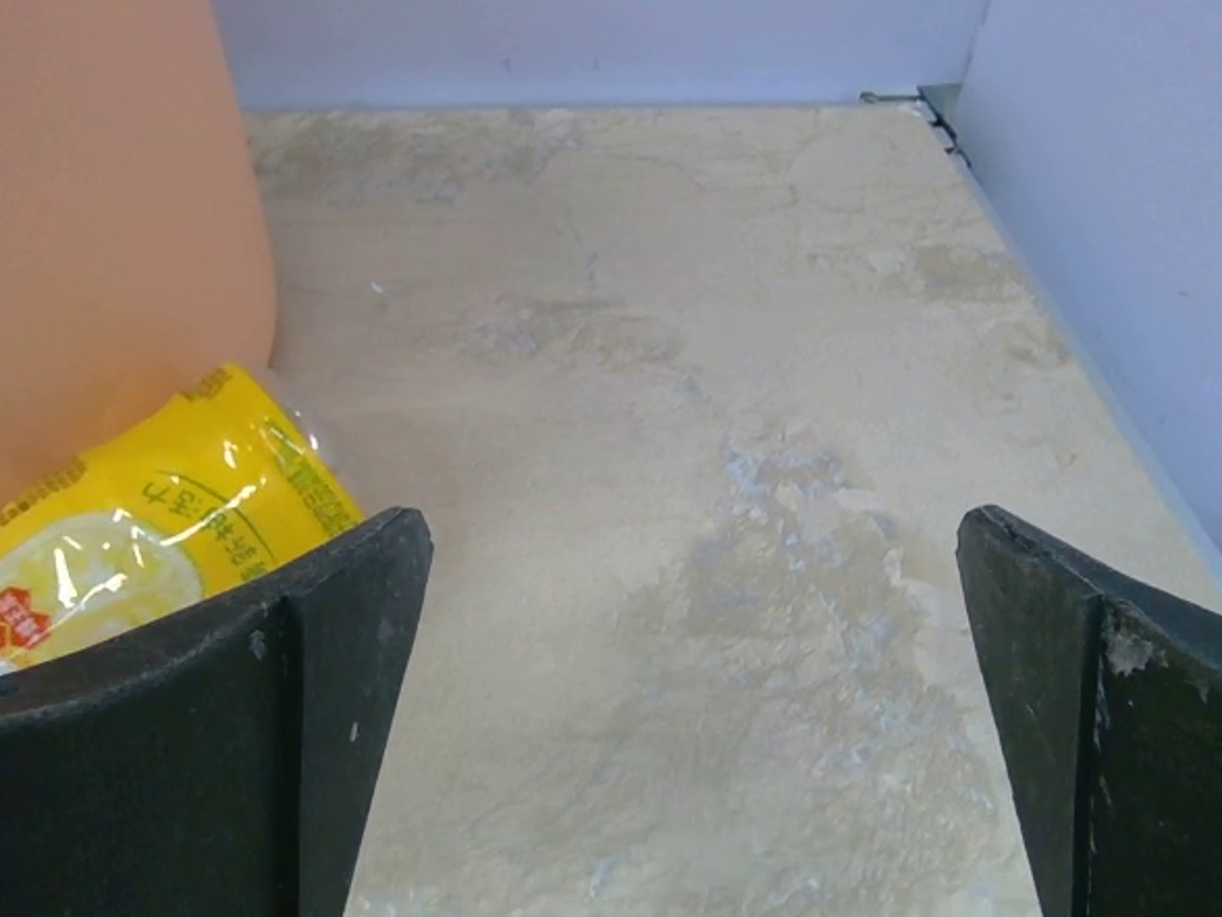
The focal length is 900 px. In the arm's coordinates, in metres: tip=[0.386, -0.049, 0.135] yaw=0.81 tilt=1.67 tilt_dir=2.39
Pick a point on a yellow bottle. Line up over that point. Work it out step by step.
Yellow bottle: at (115, 543)
Where the gripper would land: (667, 816)
Offset right in the picture ~ -0.130 m
Offset up in the picture ~ 0.031 m
Picture right, in the arm's axes = (cos(yaw), sin(yaw)) = (cos(0.81), sin(0.81)) = (0.689, 0.724)
Picture up, in the arm's axes = (-sin(yaw), cos(yaw)) = (-0.724, 0.689)
Move = offset right * picture right + offset up * picture up = -0.130 * (0.689, 0.724) + 0.031 * (-0.724, 0.689) = (-0.112, -0.073) m
New position = tip + move = (0.386, -0.049) + (-0.112, -0.073) = (0.274, -0.122) m
Length of the move = sqrt((-0.112)**2 + (-0.073)**2) = 0.134 m
Already lined up (within 0.02 m)? 0.134 >= 0.02, so no
